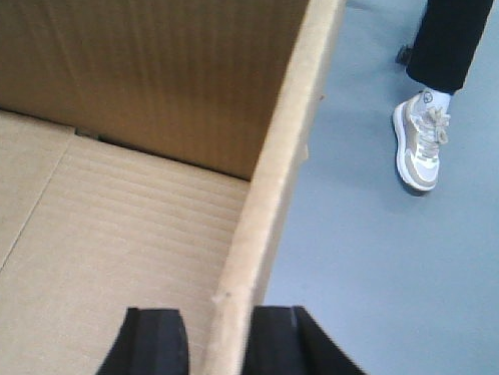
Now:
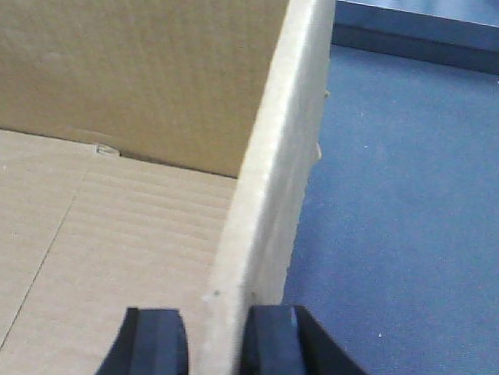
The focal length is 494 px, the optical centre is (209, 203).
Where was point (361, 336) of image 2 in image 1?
hidden
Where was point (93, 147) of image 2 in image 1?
[71, 130]
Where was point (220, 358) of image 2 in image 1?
moved
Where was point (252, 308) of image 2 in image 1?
on the gripper
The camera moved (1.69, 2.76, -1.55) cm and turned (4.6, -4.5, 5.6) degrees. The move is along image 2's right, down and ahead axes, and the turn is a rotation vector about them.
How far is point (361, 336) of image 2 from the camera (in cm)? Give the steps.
Same point in image 1: hidden, so can't triangulate
Estimated depth ≈ 48.5 cm
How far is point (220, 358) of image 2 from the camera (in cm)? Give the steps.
Same point in image 1: it moved, so can't triangulate
Estimated depth ≈ 9.0 cm
